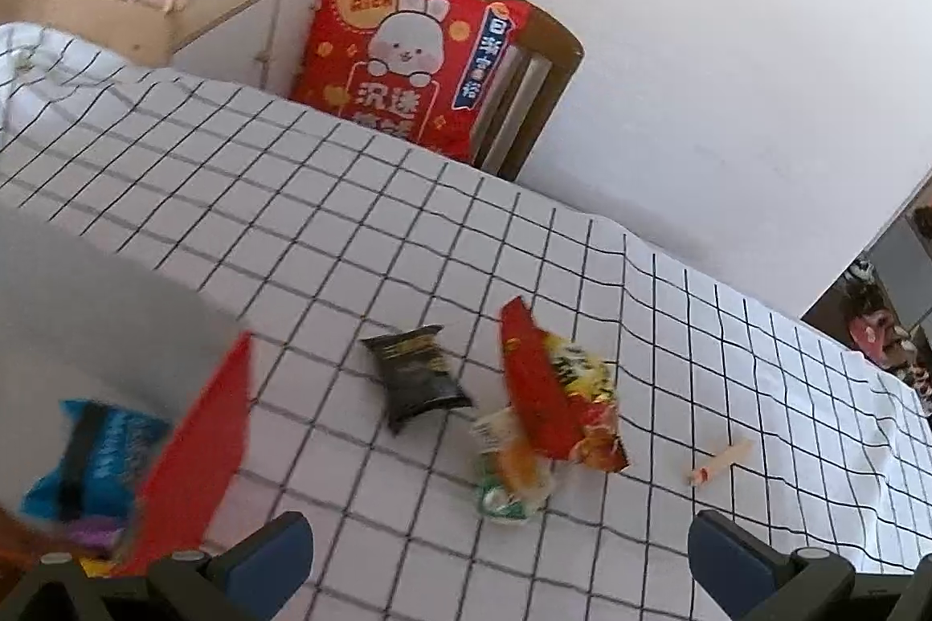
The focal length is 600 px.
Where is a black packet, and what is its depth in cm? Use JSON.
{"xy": [416, 379], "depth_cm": 36.0}
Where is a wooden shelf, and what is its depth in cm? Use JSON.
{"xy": [113, 15], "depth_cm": 45.5}
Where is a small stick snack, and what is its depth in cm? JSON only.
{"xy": [719, 463], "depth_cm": 43.9}
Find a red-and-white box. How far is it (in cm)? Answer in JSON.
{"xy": [203, 434], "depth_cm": 22.8}
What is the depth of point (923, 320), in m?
2.235
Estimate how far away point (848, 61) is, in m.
0.908
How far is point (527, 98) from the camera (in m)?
1.021
